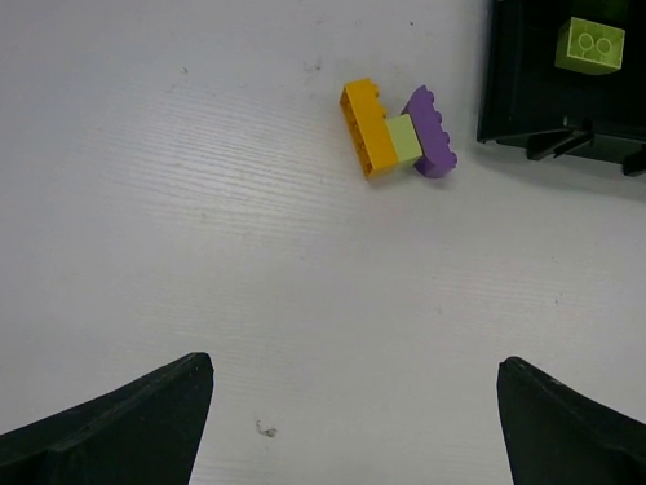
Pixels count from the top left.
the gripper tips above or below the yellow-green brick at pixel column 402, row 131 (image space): below
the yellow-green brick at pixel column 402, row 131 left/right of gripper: right
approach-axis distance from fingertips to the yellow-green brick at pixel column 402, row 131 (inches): 9.5
